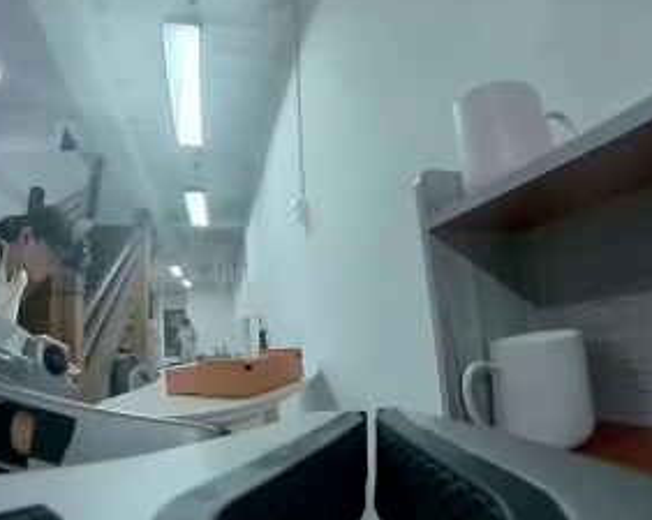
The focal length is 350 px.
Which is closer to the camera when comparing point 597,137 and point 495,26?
point 597,137

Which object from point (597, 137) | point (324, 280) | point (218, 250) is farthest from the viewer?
point (218, 250)

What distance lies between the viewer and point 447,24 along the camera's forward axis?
1.582ft

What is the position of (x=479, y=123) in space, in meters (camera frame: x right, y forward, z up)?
(0.129, 0.265, 0.117)

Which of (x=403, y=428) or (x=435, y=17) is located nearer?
(x=403, y=428)

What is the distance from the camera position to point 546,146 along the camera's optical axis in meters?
0.236

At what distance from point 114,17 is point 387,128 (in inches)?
92.00

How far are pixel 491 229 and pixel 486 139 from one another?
4.18 inches

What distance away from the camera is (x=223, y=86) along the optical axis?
8.683 feet

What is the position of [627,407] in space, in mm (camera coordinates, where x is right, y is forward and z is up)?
(262, 229, -137)

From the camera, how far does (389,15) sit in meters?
0.685

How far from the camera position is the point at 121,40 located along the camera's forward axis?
208.6cm

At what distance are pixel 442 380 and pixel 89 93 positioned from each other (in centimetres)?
348.1

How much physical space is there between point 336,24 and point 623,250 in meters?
1.208

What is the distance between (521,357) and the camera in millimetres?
247

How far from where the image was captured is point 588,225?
0.270 meters

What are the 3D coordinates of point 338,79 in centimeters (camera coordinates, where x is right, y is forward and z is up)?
(3.0, 105.3, 58.6)

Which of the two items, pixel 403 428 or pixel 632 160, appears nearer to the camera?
pixel 403 428

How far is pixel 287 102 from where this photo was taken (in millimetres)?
1959

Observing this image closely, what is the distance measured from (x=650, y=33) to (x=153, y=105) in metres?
3.433

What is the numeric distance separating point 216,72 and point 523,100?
2799 millimetres

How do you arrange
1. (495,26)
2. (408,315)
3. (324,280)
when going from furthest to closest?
(324,280), (408,315), (495,26)

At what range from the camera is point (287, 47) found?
2.119 meters
